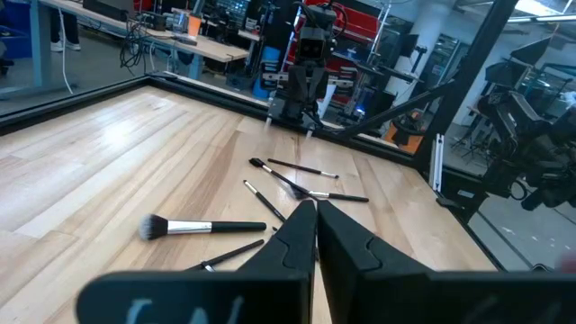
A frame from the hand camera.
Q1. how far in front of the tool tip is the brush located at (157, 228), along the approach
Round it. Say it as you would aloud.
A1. Sixteen centimetres.

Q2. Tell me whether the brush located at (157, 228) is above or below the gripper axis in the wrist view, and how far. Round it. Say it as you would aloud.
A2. Down eleven centimetres.

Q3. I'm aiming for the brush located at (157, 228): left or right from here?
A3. Left.

